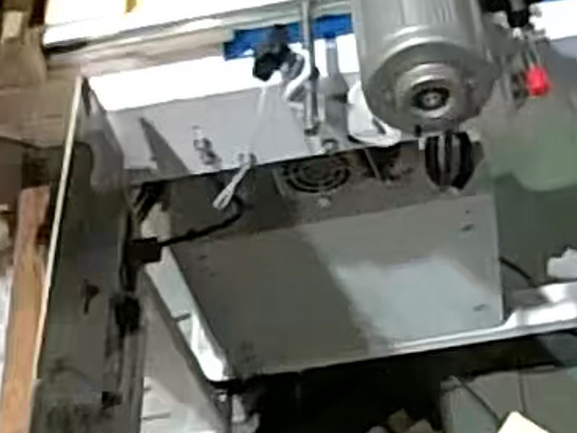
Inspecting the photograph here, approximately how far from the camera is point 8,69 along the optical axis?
33.53 inches

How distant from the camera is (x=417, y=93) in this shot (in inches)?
23.24

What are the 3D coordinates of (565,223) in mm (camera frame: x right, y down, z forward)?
(507, 14, 1701)

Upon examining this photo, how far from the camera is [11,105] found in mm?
855

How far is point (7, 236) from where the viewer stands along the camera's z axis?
770 mm

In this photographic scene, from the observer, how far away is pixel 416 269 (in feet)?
4.024

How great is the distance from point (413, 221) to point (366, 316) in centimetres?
18.1

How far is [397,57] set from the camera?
0.582m

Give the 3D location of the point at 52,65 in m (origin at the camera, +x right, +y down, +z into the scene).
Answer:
(-0.205, -0.133, 0.858)

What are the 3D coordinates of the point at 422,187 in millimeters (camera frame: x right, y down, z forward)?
(145, -31, 1015)

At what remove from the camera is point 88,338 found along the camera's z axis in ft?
2.387

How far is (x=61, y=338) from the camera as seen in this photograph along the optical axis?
67.6 centimetres

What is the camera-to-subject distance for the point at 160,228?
1.215m

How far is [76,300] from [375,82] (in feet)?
0.897
